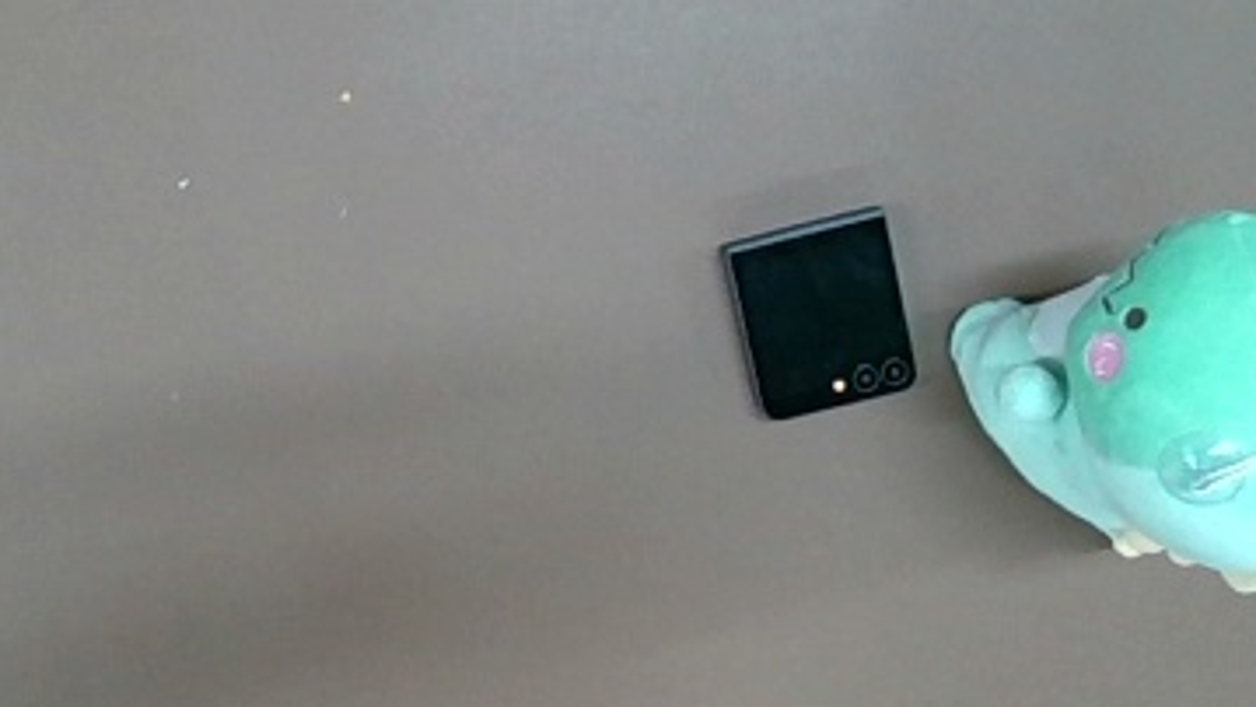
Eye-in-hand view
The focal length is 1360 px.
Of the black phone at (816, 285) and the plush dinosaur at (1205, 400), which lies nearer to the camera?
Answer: The plush dinosaur.
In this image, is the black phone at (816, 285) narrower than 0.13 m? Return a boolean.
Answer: True
